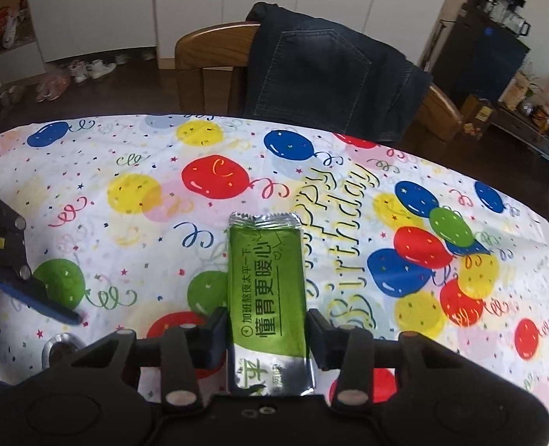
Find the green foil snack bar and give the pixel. column 267, row 289
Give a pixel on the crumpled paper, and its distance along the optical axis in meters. Not in the image
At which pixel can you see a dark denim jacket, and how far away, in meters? column 325, row 78, 0.391 metres
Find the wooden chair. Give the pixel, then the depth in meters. column 212, row 62, 0.399 metres
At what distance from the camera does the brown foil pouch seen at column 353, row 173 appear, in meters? Not in frame
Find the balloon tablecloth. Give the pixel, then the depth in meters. column 157, row 199, 0.207 metres
